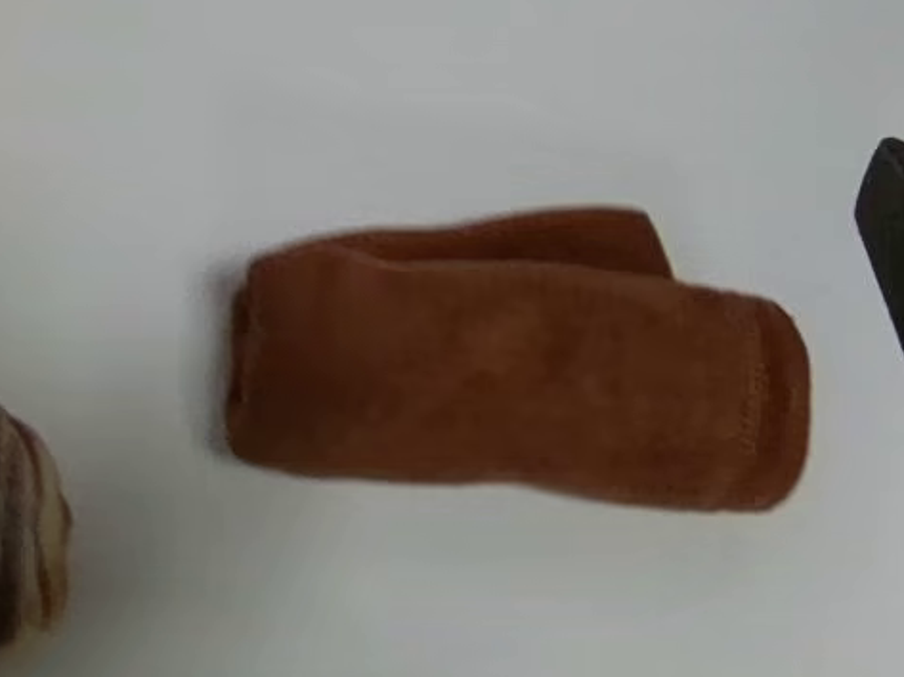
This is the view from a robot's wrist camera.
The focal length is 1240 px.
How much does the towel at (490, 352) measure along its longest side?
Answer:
0.15 m
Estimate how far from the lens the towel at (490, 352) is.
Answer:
0.32 m
